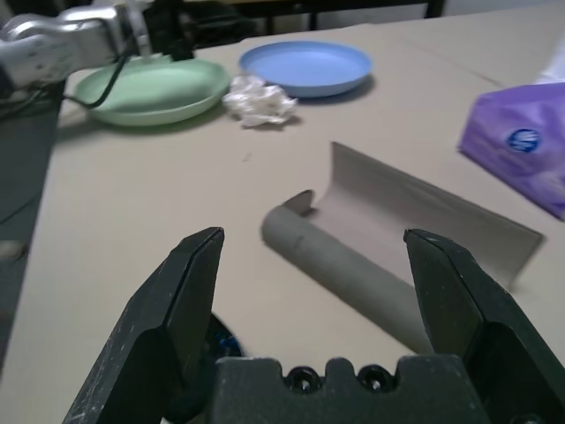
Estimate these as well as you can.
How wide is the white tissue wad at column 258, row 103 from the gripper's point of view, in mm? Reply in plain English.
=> The width of the white tissue wad at column 258, row 103 is 50 millimetres.
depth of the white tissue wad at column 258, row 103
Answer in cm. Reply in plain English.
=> The estimated depth of the white tissue wad at column 258, row 103 from the camera is 38.7 centimetres.
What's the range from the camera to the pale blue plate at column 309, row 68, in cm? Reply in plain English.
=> Relative to the camera, the pale blue plate at column 309, row 68 sits at a depth of 52.8 centimetres.
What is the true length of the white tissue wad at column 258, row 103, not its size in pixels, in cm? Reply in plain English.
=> Taking its longest dimension, the white tissue wad at column 258, row 103 measures about 7.5 centimetres.
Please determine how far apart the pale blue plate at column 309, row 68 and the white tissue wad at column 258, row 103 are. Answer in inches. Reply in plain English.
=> The real-world distance between the pale blue plate at column 309, row 68 and the white tissue wad at column 258, row 103 is approximately 7.3 inches.
